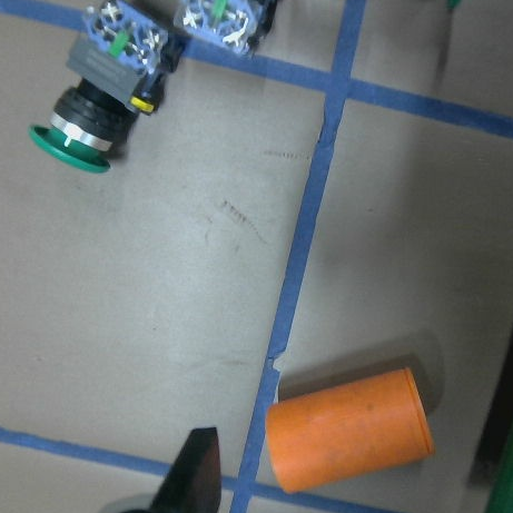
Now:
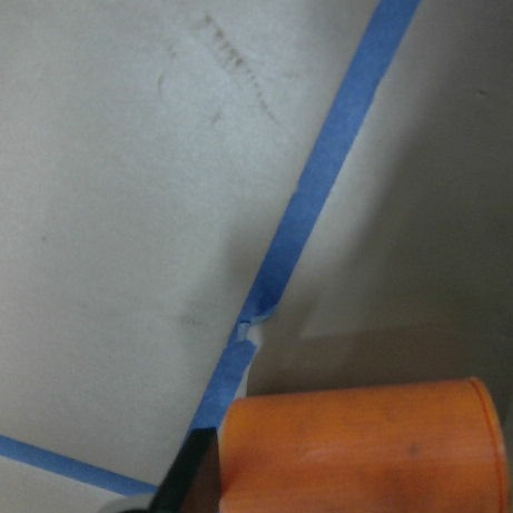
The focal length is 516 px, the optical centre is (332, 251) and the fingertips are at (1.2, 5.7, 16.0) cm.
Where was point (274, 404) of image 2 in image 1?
[292, 401]
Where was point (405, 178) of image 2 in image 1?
[341, 260]
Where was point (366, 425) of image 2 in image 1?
[344, 399]
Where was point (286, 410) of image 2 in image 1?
[299, 402]
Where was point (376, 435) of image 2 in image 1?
[349, 403]
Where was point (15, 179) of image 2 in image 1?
[136, 299]
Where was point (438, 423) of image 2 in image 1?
[382, 391]
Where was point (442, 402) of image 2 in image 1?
[384, 380]
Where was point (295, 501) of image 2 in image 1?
[309, 447]
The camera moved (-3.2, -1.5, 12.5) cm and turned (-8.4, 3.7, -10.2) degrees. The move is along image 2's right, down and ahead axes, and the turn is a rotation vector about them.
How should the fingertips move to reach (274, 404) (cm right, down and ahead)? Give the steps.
Same point in image 1: (292, 401)
Lens distortion: small
Without the rotation = (292, 401) rotated by (8.4, -3.7, 10.2) degrees = (241, 311)
Disparity in y = 311 - 404 = -93 px
Pixels from centre = 311 - 251 = 60 px
Depth = (focal length * move down - pixels from centre * move ahead) / disparity = (516 * (-1.5) - 60 * 12.5) / (-93) = (-774 - 750) / (-93) = -1524 / (-93) = 16.4 cm
Right of the camera = (x - centre x) * depth / focal length = (274 - 332) * 16.4 / 516 = -1.8 cm
Down from the camera = (y - centre y) * depth / focal length = (404 - 251) * 16.4 / 516 = 4.9 cm
Offset = (right, down, depth) - fingertips = (-1.8, 4.9, 16.4) - (1.2, 5.7, 16.0) = (-3.0, -0.8, 0.4) cm
Would closing now pinch that exact spot? maybe
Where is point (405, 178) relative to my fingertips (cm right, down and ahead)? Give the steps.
Same point in image 1: (341, 260)
Lens distortion: small
Without the rotation = (341, 260) rotated by (8.4, -3.7, 10.2) degrees = (313, 183)
Disparity in x = 313 - 405 = -92 px
Pixels from centre = 313 - 332 = -19 px
Depth = (focal length * move right - pixels from centre * move ahead) / disparity = (516 * (-3.2) - (-19) * 12.5) / (-92) = (-1651.2 - (-237.5)) / (-92) = -1413.7 / (-92) = 15.4 cm
Right of the camera = (x - centre x) * depth / focal length = (405 - 332) * 15.4 / 516 = 2.2 cm
Down from the camera = (y - centre y) * depth / focal length = (178 - 251) * 15.4 / 516 = -2.2 cm
Offset = (right, down, depth) - fingertips = (2.2, -2.2, 15.4) - (1.2, 5.7, 16.0) = (1.0, -7.9, -0.6) cm
Would closing now pinch that exact spot? no
